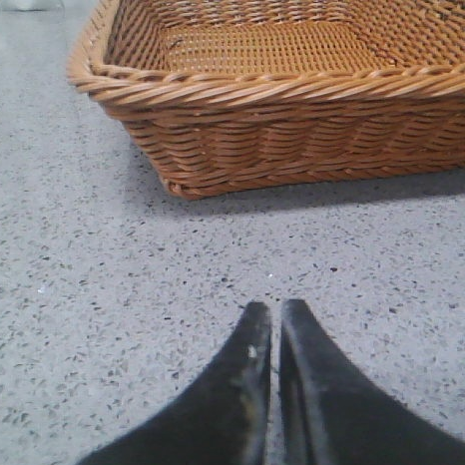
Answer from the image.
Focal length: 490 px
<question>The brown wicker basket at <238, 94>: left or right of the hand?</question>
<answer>left</answer>
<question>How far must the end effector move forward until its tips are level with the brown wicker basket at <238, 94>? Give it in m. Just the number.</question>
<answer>0.090</answer>
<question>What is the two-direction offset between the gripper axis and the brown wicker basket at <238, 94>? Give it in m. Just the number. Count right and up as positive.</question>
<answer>[-0.011, 0.051]</answer>
